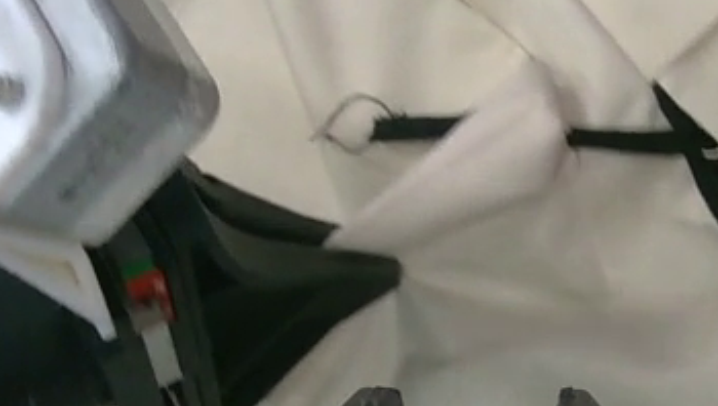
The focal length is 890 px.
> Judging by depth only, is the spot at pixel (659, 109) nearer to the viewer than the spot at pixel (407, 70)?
Yes.
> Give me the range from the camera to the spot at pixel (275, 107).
Approx. 0.354 m.
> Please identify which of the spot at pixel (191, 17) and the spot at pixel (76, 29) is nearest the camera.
The spot at pixel (76, 29).
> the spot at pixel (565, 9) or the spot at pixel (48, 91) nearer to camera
The spot at pixel (48, 91).
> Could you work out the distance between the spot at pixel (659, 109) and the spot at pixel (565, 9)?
Approx. 0.044 m.
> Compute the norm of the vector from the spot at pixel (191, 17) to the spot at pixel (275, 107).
Approx. 0.061 m.
